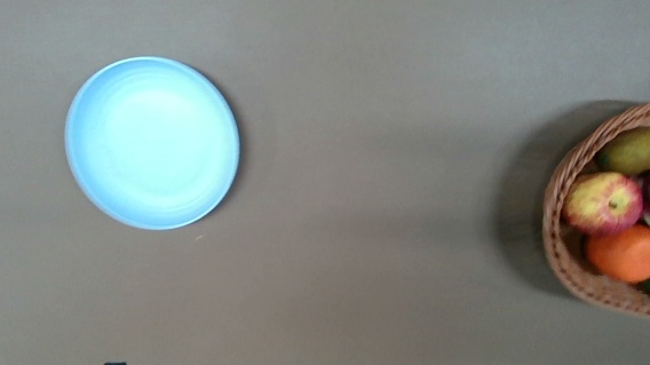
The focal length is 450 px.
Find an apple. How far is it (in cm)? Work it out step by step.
Location: (602, 205)
Edge pixels: (602, 173), (602, 233)
Size in pixels = 233 - 173 = 60 px
True size ≈ 6.5 cm
Distance = focal length × true size / size in pixels = 450 × 6.5 / 60 = 48.8 cm
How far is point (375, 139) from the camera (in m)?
0.530
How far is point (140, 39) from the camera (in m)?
0.503
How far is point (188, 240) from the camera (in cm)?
57.4
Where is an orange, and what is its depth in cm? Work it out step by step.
Location: (620, 254)
Edge pixels: (617, 233), (617, 279)
Size in pixels = 279 - 233 = 46 px
True size ≈ 5.3 cm
Distance = focal length × true size / size in pixels = 450 × 5.3 / 46 = 51.8 cm
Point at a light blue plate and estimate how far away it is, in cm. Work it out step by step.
Location: (152, 145)
Edge pixels: (65, 143), (238, 143)
Size in pixels = 238 - 65 = 173 px
True size ≈ 20.4 cm
Distance = focal length × true size / size in pixels = 450 × 20.4 / 173 = 53.1 cm
